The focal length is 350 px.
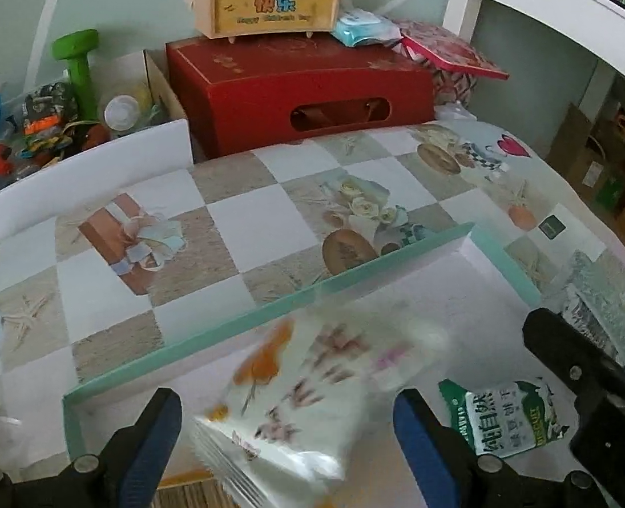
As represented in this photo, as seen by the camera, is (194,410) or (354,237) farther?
(354,237)

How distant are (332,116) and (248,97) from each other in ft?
0.367

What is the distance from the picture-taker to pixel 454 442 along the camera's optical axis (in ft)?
0.259

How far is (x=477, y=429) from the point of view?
148 mm

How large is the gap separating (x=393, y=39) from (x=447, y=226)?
37.2 cm

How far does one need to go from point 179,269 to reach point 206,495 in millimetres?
151

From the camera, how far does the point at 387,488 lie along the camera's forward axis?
0.483 ft

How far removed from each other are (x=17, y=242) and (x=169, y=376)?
190mm

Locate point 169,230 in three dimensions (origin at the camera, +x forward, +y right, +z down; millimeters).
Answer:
(238, -102, -19)

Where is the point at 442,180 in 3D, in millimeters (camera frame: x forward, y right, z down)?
(319, 125, -73)

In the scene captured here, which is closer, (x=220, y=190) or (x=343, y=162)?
(x=220, y=190)

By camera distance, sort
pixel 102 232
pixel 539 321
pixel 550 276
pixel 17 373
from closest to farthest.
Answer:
pixel 539 321 < pixel 17 373 < pixel 102 232 < pixel 550 276

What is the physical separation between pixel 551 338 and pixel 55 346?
0.876ft

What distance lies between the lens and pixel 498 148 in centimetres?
38.4

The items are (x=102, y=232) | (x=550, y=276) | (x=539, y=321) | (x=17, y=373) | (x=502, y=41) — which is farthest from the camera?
(x=502, y=41)

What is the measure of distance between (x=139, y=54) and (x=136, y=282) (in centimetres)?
44.7

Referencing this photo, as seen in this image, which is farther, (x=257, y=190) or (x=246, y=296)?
(x=257, y=190)

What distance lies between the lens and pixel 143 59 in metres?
0.456

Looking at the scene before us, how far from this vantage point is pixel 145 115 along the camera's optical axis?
1.227ft

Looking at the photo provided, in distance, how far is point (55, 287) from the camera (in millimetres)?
197

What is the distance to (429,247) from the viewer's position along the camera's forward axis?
9.18 inches

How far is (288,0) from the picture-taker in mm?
423

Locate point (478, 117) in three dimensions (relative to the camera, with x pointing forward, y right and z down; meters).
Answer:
(0.974, 0.527, -0.449)
